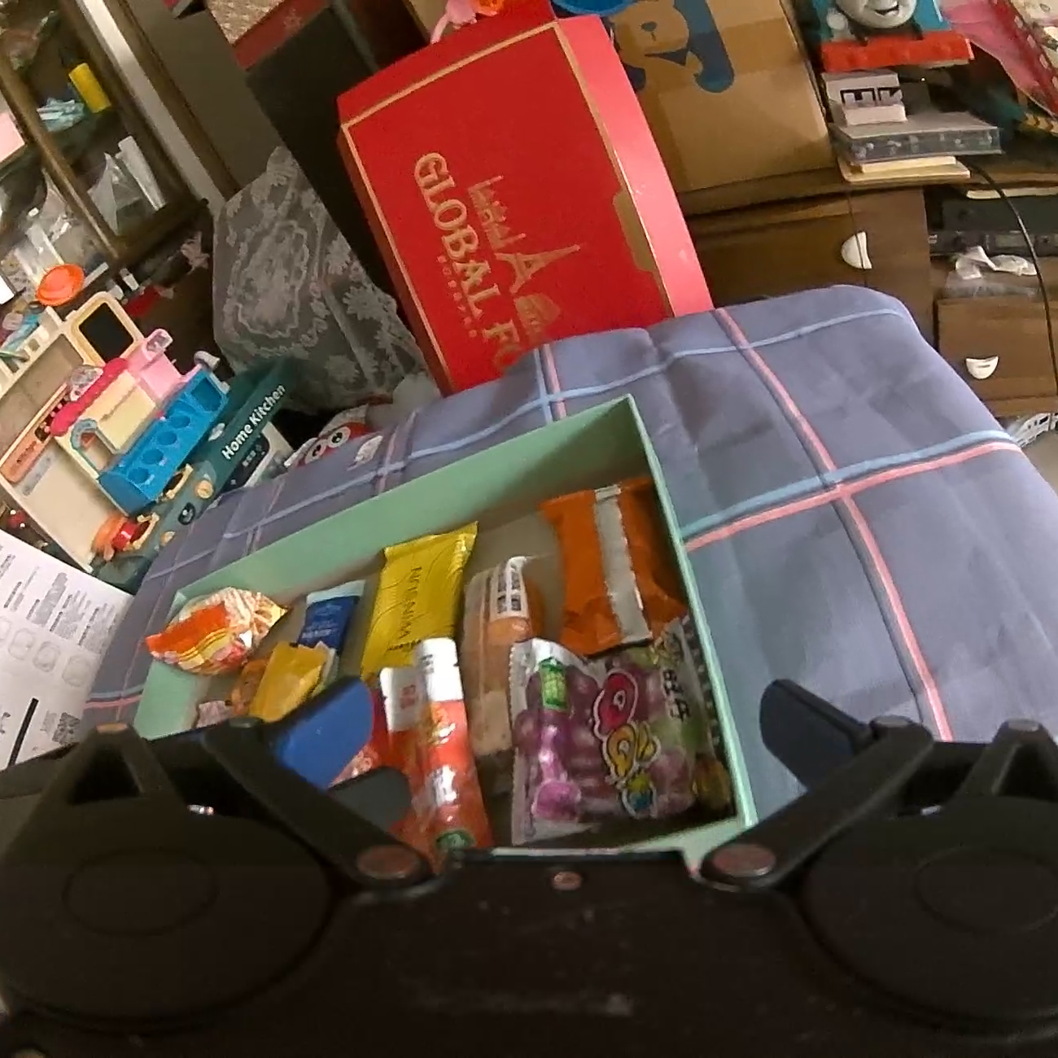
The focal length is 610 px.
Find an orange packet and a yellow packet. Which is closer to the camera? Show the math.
Orange packet: at (620, 570), depth ~ 29.9 cm
Yellow packet: at (421, 578), depth ~ 35.6 cm
Comparison: 29.9 < 35.6
Closer: orange packet
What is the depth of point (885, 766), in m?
0.069
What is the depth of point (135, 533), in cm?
81.8
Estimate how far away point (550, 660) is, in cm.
26.2
